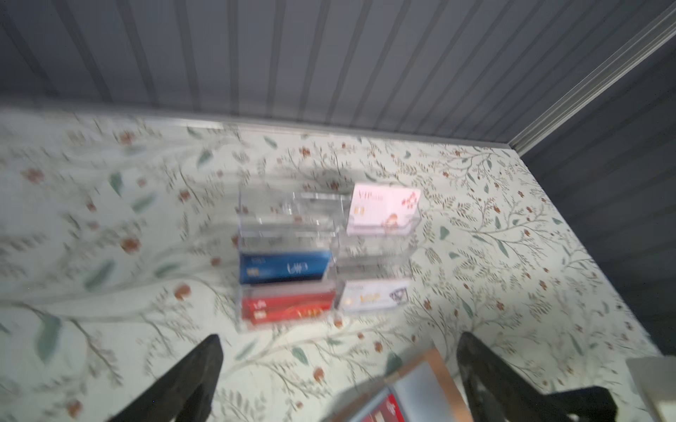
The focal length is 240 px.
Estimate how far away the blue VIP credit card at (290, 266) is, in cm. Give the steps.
Physical span ≈ 8.5 cm
Edges: (240, 268), (327, 266)
Span in the image = √((327 − 240)² + (268 − 266)²) = 87 px
Depth = focal length × physical span ÷ span in the image = 240 × 8.5 ÷ 87 = 23.4 cm
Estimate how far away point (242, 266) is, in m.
0.222
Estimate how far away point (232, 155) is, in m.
0.353
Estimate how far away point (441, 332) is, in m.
0.324
